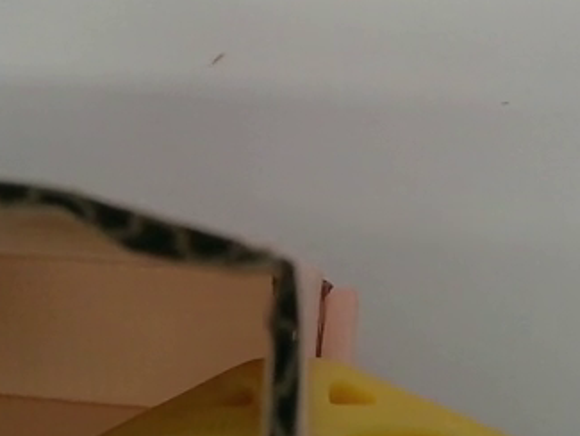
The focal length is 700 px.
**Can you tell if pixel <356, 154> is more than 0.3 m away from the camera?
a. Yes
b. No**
b

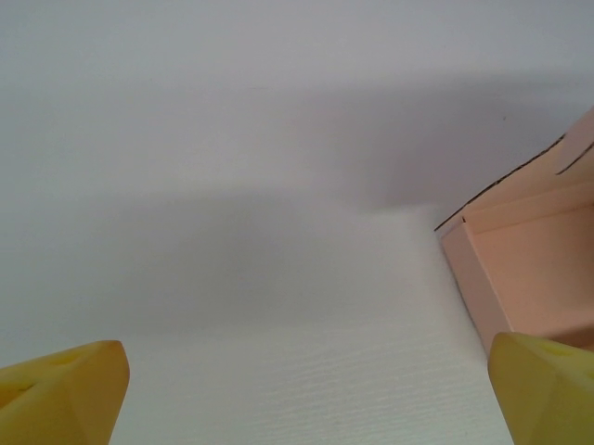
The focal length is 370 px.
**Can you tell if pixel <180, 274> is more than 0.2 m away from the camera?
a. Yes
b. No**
a

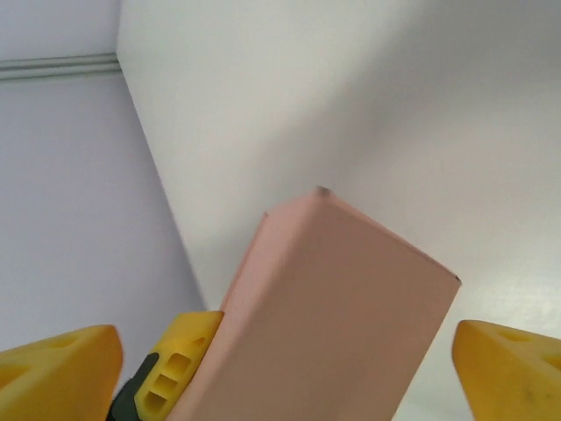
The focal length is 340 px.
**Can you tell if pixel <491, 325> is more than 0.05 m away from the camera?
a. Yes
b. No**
a

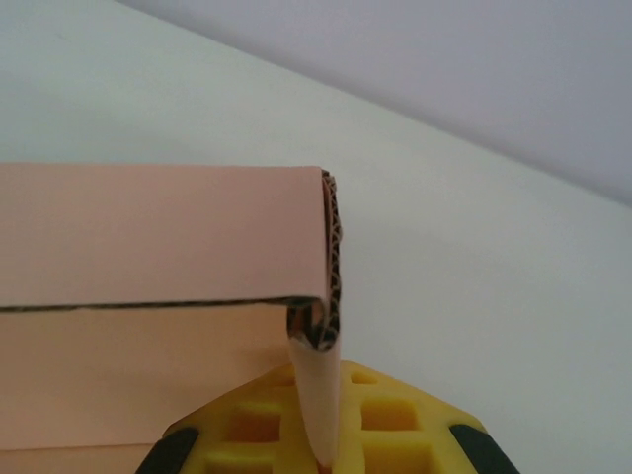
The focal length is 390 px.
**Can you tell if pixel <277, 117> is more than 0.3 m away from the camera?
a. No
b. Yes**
b

